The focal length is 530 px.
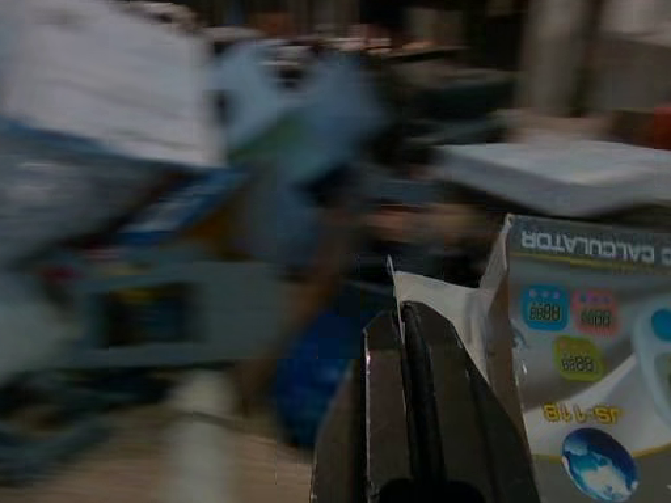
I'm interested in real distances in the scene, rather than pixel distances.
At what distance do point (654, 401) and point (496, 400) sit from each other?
59mm

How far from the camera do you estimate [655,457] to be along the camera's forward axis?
10.6 centimetres

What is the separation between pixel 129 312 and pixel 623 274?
18.6 centimetres

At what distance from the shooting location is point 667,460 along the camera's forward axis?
10.6cm

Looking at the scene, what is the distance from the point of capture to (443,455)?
2.58 inches

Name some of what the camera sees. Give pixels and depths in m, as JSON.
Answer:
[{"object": "grey calculator-timer package", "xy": [636, 398], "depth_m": 0.112}]

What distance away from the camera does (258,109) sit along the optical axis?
29.6 cm

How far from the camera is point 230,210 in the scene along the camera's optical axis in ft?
0.816

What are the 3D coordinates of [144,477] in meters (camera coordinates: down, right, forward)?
(0.085, -0.072, 0.205)

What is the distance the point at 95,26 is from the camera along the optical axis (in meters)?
0.296

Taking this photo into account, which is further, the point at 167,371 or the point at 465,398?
the point at 167,371

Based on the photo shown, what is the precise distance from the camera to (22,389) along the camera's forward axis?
0.715 ft

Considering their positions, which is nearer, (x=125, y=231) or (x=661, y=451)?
(x=661, y=451)

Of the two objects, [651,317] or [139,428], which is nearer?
[651,317]

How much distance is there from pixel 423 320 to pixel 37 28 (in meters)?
0.288

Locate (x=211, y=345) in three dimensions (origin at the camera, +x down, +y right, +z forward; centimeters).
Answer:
(3.9, -5.2, 22.7)

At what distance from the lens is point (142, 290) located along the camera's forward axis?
0.227 meters

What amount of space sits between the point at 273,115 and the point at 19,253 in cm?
14.0
